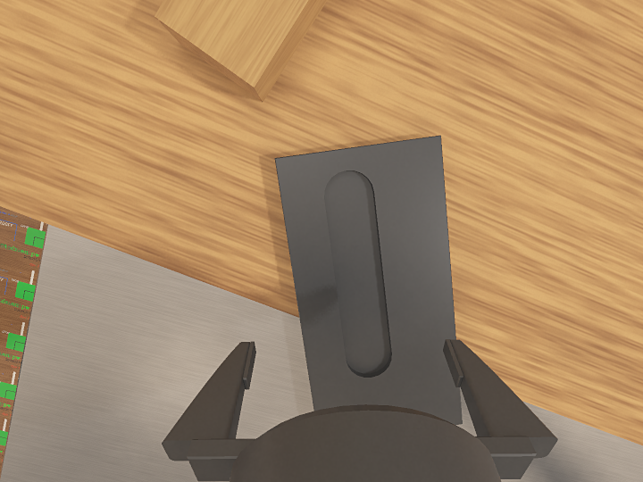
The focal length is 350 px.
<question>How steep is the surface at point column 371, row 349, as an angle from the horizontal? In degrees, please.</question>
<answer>0°</answer>
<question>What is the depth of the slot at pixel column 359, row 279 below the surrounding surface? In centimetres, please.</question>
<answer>0.5 cm</answer>
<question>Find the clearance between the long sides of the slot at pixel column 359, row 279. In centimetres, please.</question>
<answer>2.8 cm</answer>
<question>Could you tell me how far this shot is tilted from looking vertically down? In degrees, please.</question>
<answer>10°</answer>
